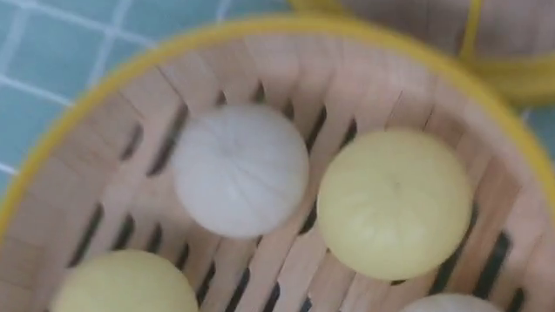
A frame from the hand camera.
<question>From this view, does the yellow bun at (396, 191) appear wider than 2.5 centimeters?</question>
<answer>Yes</answer>
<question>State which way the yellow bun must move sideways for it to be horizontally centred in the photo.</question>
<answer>left</answer>
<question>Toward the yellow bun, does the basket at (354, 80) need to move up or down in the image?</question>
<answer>down</answer>
